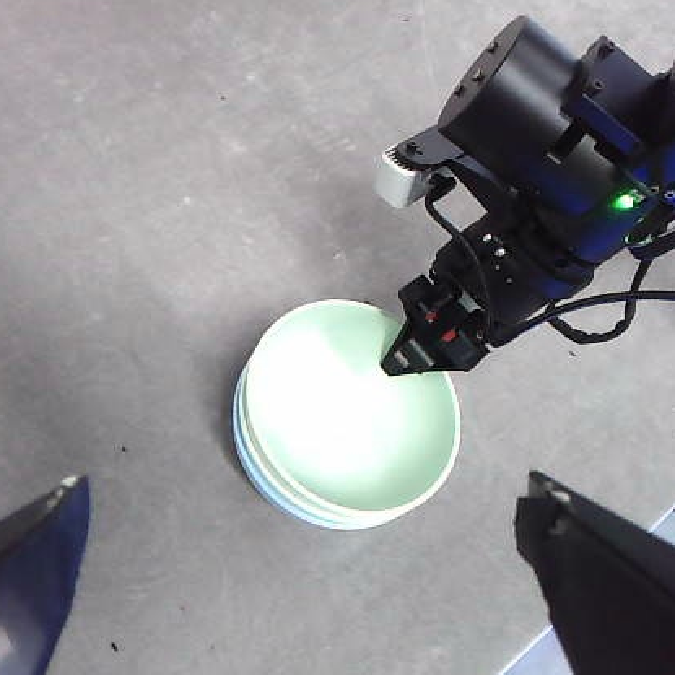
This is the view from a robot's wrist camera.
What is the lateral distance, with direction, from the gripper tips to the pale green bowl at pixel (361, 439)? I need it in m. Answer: Looks like 0.039 m to the right.
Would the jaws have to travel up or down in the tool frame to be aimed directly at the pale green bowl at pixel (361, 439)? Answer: It's down in the gripper's frame.
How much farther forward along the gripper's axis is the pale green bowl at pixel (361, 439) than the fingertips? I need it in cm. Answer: Roughly 34.5 cm ahead of the tips.
